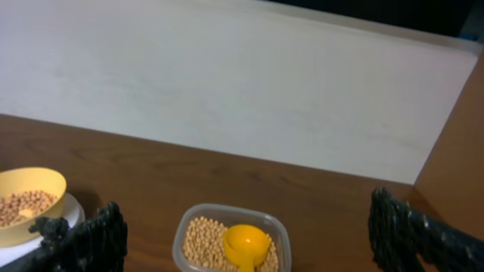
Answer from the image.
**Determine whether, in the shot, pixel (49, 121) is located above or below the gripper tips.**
above

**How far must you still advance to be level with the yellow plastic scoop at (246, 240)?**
19.4 centimeters

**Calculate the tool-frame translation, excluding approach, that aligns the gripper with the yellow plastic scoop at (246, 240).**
0.8 centimeters right, 22.3 centimeters down

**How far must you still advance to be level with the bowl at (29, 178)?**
23.4 centimeters

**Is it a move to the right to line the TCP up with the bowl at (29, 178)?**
no

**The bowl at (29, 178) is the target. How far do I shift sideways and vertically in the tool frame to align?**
32.1 centimeters left, 14.3 centimeters down

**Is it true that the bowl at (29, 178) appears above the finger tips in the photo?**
yes

